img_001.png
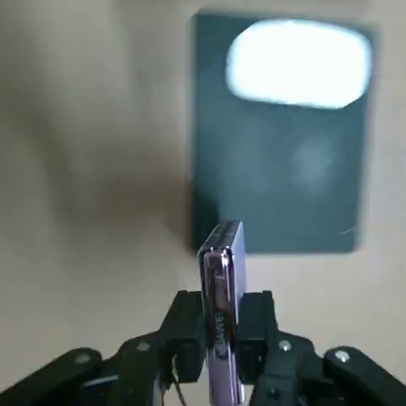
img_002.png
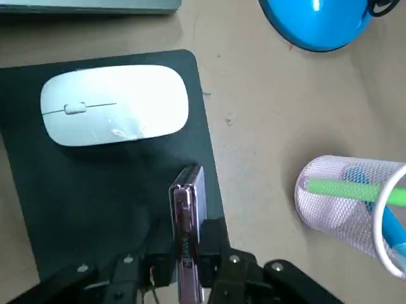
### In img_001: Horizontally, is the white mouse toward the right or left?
right

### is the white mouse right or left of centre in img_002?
left

